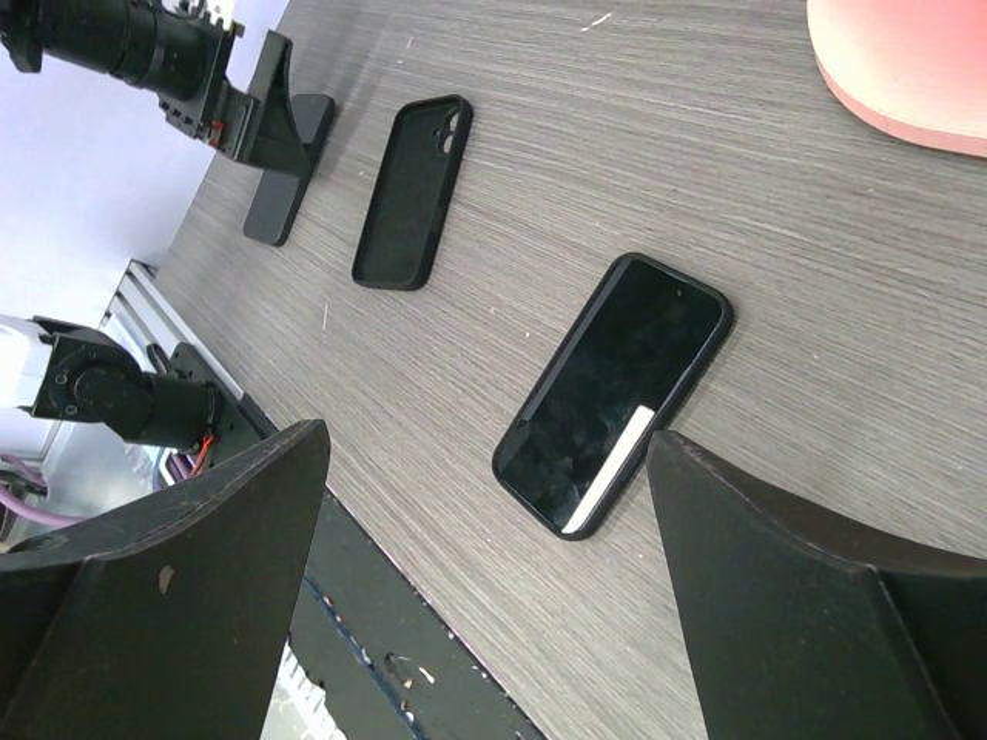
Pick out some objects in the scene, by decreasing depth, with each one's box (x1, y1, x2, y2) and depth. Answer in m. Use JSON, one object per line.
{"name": "black phone case", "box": [352, 96, 472, 291], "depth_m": 0.453}
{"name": "black smartphone", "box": [492, 253, 733, 540], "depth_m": 0.316}
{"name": "pink round object", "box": [807, 0, 987, 157], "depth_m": 0.251}

